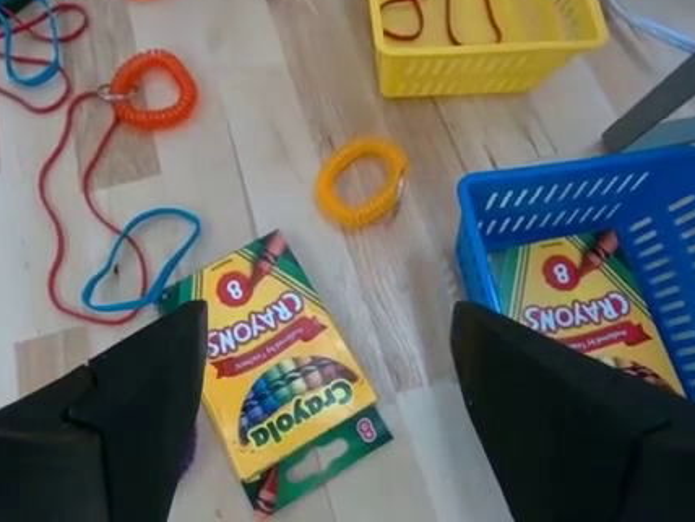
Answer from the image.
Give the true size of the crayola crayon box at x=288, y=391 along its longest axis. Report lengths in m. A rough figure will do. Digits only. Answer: 0.11
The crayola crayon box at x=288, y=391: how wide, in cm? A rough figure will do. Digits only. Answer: 7
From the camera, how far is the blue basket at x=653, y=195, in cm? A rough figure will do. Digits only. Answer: 25
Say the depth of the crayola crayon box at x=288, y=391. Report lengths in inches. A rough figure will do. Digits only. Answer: 10
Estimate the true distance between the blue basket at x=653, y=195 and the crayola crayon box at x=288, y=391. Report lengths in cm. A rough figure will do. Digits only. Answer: 19
